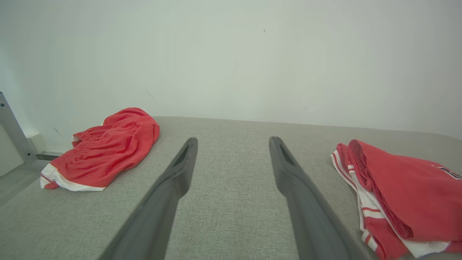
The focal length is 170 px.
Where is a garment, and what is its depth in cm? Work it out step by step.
Position in the image: (113, 145)
Endpoints: (53, 188), (150, 116)
Size in the image = √((150 − 53)² + (188 − 116)²) = 121 px
Real size ≈ 21.8 cm
Depth = focal length × real size ÷ size in the image = 170 × 21.8 ÷ 121 = 30.6 cm
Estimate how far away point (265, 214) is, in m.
0.228
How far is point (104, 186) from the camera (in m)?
0.255
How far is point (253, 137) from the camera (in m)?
0.395
